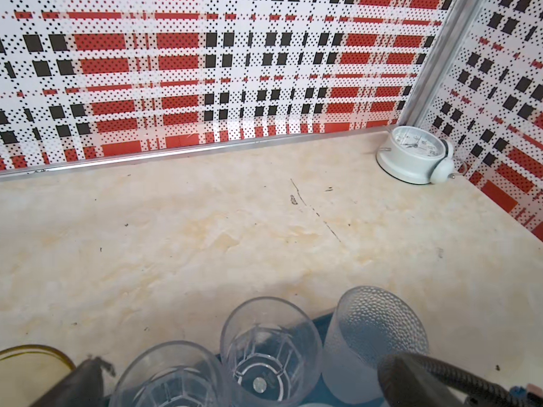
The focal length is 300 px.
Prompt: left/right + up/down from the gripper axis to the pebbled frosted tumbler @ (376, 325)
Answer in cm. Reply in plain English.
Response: Move 13.6 cm to the right and 15.8 cm down.

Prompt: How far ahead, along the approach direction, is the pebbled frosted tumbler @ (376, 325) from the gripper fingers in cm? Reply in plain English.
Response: Estimated 16.3 cm.

